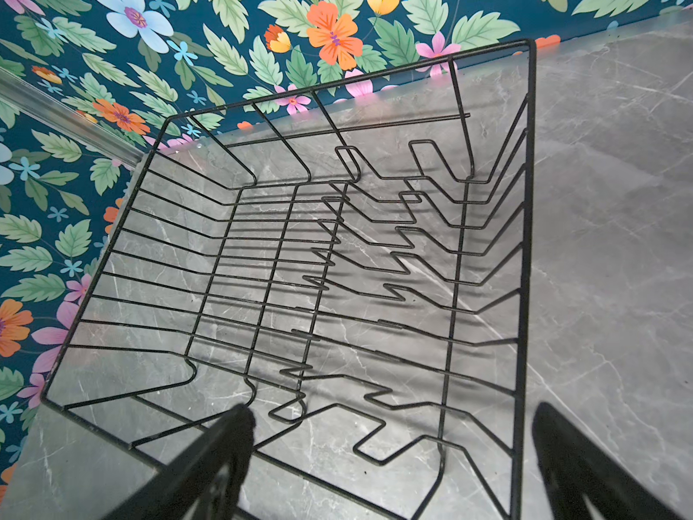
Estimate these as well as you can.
Pick the nearer of the spot at pixel (632,485) and the spot at pixel (279,209).
the spot at pixel (632,485)
which of the spot at pixel (363,288) and the spot at pixel (270,110) does the camera see from farther away
the spot at pixel (270,110)
Check: the spot at pixel (668,349) nearer than 82 mm to camera?
no
Who's closer to the camera, the spot at pixel (555,458) or the spot at pixel (254,479)?
the spot at pixel (555,458)
dist the spot at pixel (632,485) to the spot at pixel (279,209)? A rough figure will do.
431 mm
Give me the direct distance from the spot at pixel (363,288) to the spot at pixel (270,110). A rough figure will do.
373 mm
